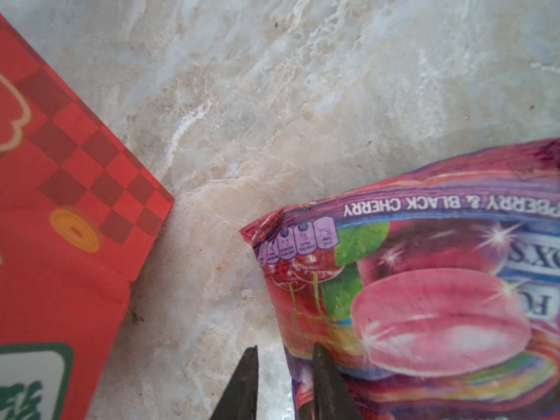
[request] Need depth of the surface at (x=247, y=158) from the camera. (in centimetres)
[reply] It's about 13.8 cm away.
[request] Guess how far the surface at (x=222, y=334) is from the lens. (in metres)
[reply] About 0.130 m.
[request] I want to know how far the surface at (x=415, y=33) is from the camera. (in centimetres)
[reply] 11.9 cm.
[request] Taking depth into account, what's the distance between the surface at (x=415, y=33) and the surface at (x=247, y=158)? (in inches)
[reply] They're about 4.1 in apart.
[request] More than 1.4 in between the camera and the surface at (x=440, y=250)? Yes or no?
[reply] Yes
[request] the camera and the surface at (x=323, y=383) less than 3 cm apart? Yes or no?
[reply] No
